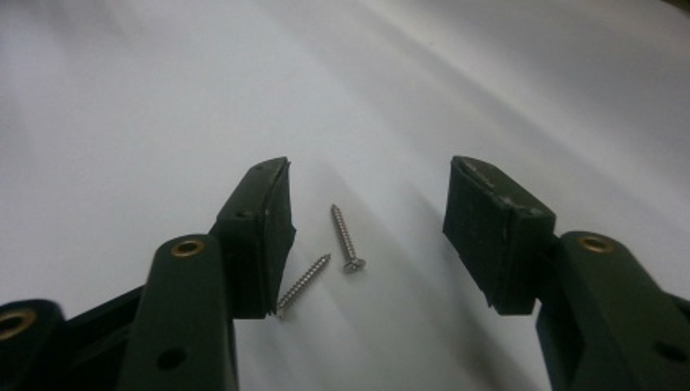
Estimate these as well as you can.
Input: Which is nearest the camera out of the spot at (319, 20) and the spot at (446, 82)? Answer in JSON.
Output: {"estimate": "spot at (446, 82)"}
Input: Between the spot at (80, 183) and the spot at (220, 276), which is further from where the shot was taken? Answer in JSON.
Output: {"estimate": "spot at (80, 183)"}
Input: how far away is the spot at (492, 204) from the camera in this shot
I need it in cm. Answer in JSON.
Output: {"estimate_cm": 7.4}
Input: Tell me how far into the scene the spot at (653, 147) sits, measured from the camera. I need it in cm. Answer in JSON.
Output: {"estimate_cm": 11.9}
